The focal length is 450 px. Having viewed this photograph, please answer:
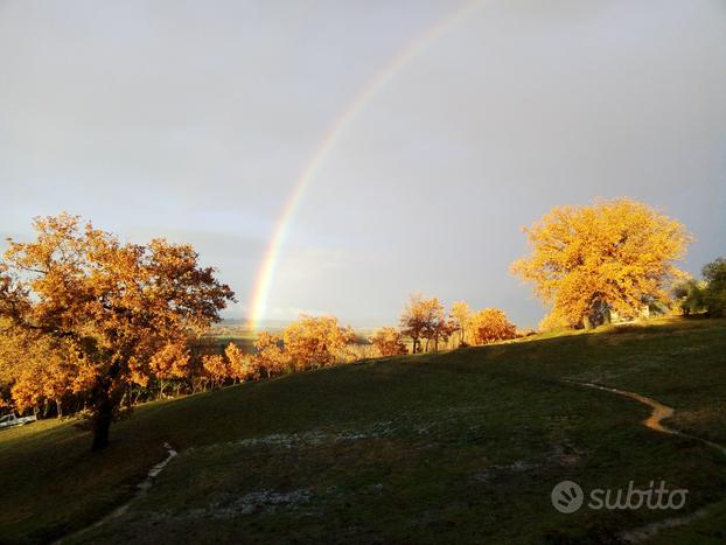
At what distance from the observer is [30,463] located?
43.6 m

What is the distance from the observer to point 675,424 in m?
25.3

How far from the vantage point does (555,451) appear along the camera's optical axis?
78.8 feet

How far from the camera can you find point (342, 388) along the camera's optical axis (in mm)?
54000

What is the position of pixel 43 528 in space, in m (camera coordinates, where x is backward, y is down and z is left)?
(-24.30, 13.70, 17.11)

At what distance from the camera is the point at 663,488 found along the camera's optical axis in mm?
17531

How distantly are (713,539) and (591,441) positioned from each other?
11.2 meters

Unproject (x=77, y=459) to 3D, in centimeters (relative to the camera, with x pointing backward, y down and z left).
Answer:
(-4003, 1649, 2520)

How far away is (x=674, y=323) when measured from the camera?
198ft

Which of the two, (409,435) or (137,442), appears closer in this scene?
(409,435)

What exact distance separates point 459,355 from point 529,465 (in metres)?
41.2

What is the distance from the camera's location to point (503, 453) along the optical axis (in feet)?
82.1

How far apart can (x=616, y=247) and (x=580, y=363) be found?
3430 cm

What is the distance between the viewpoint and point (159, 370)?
44.1 m

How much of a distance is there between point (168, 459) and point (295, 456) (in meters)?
12.8

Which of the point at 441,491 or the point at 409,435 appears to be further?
the point at 409,435

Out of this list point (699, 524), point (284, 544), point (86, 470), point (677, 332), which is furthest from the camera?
point (677, 332)

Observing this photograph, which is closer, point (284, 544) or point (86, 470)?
point (284, 544)

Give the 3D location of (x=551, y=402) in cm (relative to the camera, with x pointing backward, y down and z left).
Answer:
(-3509, 1003, -1459)

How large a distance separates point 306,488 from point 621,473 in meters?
15.2

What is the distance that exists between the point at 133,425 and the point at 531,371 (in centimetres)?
4544

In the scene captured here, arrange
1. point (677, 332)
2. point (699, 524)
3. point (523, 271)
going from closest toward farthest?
point (699, 524)
point (677, 332)
point (523, 271)

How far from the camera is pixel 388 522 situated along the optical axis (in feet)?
60.8
